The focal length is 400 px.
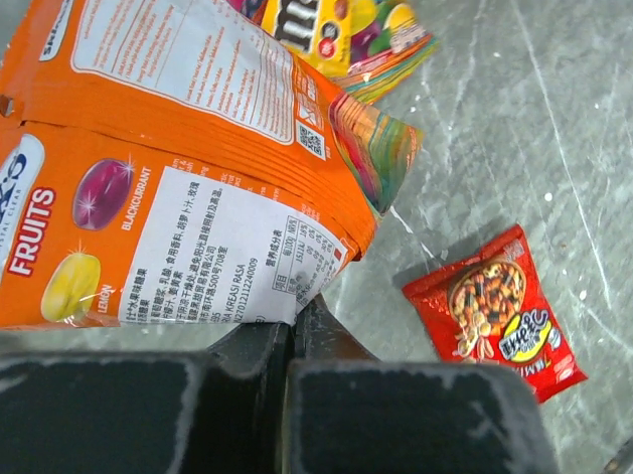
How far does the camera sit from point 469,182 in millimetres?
330

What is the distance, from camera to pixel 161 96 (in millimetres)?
96

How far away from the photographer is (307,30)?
253 millimetres

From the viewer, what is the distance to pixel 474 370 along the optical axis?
0.108ft

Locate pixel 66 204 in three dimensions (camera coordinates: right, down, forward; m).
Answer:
(-0.056, -0.007, 0.087)

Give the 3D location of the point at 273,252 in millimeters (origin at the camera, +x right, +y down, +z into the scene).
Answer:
(-11, 4, 101)

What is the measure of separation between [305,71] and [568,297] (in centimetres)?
32.9

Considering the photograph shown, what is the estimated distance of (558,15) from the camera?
0.348 m

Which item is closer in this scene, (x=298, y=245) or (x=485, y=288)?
(x=298, y=245)

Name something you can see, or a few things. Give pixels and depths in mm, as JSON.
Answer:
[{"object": "orange fruit-candy packet", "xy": [177, 189], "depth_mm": 94}]

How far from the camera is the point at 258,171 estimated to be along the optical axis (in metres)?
0.101

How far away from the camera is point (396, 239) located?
318 mm

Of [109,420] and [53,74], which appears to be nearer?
[109,420]

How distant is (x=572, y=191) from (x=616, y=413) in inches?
8.21

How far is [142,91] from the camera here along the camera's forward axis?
95 mm

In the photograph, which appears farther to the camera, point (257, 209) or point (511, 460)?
point (257, 209)

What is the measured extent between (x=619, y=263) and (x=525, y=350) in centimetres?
14.2

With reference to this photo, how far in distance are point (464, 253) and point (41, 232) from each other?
0.305 metres
